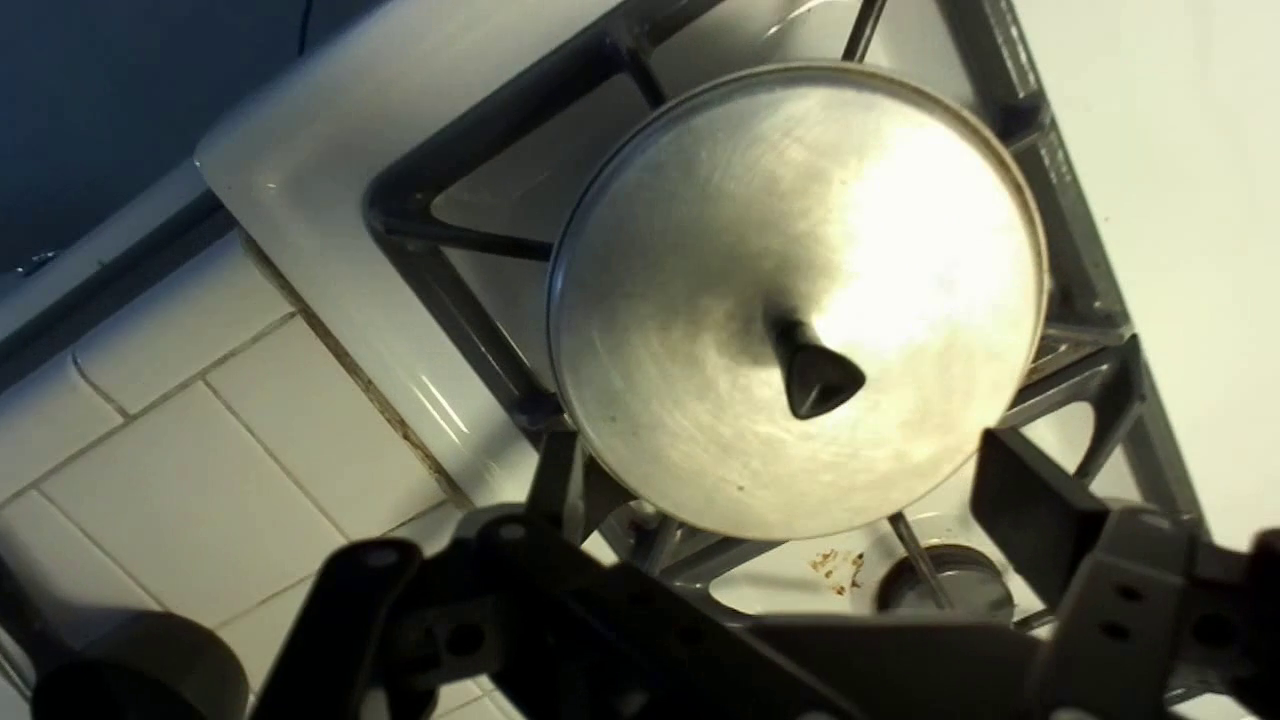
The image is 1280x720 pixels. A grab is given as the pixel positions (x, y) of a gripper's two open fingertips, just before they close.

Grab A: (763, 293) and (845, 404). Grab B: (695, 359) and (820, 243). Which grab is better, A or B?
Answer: A

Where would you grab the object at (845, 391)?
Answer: [[740, 347], [878, 359]]

